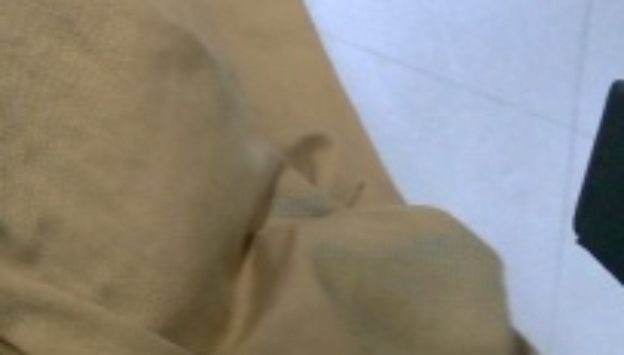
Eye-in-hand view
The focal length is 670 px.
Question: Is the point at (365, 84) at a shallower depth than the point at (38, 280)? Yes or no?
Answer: no

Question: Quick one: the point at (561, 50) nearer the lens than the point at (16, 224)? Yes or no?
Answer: no

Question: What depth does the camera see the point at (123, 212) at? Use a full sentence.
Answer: The range from the camera to the point at (123, 212) is 0.102m.

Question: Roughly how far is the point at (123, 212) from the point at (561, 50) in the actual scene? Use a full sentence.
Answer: Taking depth into account, the point at (123, 212) and the point at (561, 50) are 0.185m apart.

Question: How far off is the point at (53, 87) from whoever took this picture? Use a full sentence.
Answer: The point at (53, 87) sits 0.101m from the camera.

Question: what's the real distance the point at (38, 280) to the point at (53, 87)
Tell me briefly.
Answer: Straight-line distance, the point at (38, 280) to the point at (53, 87): 0.031m.

